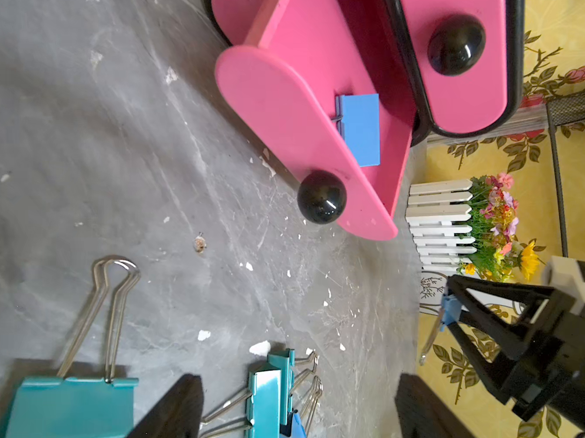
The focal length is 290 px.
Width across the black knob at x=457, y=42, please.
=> 3.0 cm.
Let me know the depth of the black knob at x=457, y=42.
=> 16.8 cm.
